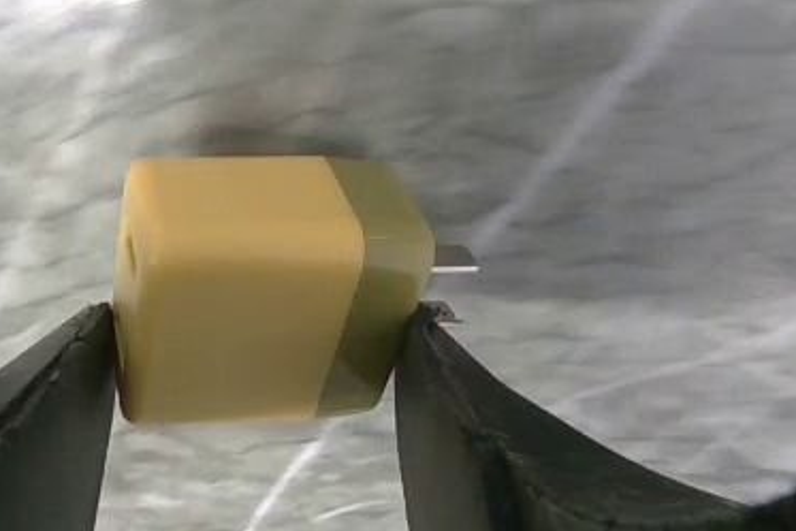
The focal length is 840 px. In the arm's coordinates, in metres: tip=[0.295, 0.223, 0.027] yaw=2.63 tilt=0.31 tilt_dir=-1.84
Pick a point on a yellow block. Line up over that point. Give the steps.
Yellow block: pixel (269, 274)
Going straight down, the gripper lands at: (253, 330)
Error right in the image: about 0.005 m
Error up in the image: about 0.024 m
Image right, in the arm's axes = (cos(yaw), sin(yaw)) = (cos(2.63), sin(2.63)) = (-0.872, 0.490)
Image up, in the arm's axes = (-sin(yaw), cos(yaw)) = (-0.490, -0.872)
Move = error right * image right + error up * image up = 0.005 * (-0.872, 0.490) + 0.024 * (-0.490, -0.872) = (-0.016, -0.018) m
Goal = tip + move = (0.295, 0.223) + (-0.016, -0.018) = (0.279, 0.205) m
Distance to move = sqrt((-0.016)^2 + (-0.018)^2) = 0.024 m
Lined up to begin with (within 0.02 m)? 0.024 >= 0.02, so no
